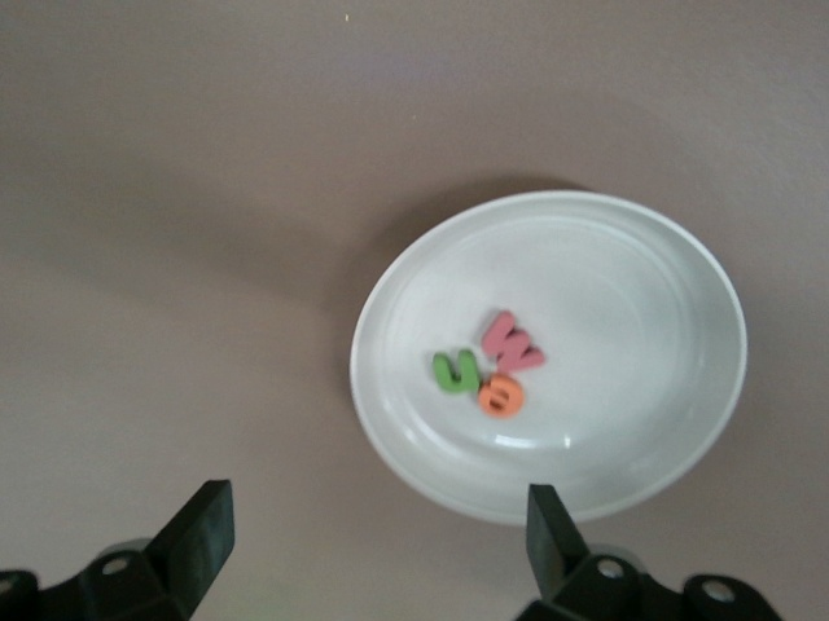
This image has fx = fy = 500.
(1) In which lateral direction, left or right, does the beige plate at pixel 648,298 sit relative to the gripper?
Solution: right
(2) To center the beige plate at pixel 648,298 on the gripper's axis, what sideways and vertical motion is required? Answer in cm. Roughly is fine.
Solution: 13 centimeters to the right, then 6 centimeters up
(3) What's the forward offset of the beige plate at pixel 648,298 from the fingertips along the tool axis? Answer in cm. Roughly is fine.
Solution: 10 centimeters
